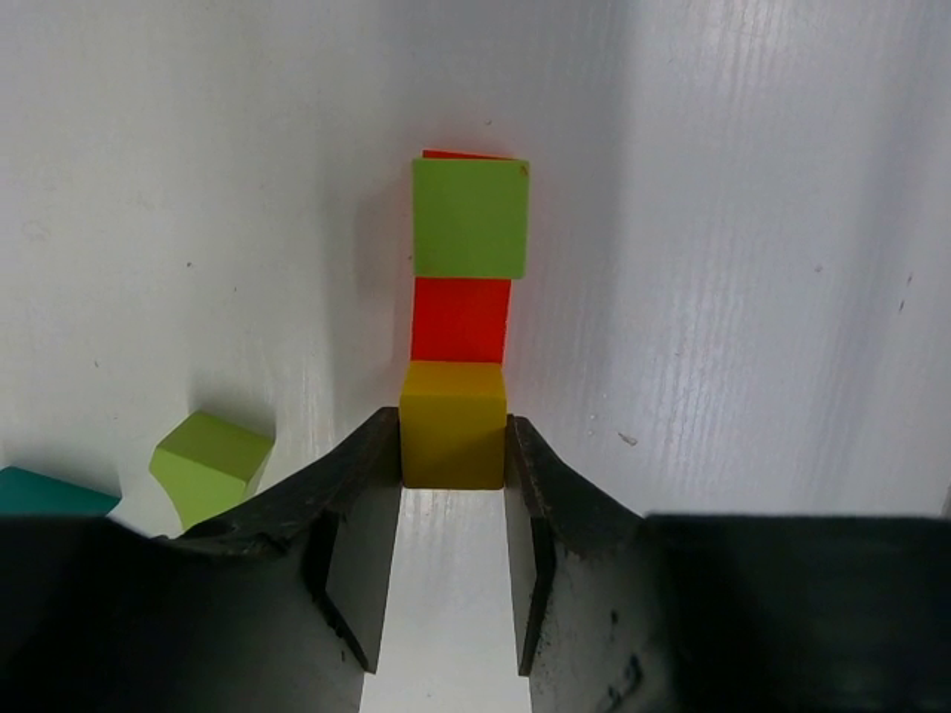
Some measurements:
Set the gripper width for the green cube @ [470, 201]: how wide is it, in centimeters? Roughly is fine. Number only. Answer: 2
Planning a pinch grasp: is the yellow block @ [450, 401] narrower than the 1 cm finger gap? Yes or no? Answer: No
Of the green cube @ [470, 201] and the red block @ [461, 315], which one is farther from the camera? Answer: red block
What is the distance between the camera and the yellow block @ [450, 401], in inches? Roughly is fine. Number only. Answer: 5
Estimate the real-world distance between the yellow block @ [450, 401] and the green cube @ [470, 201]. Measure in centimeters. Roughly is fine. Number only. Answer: 4
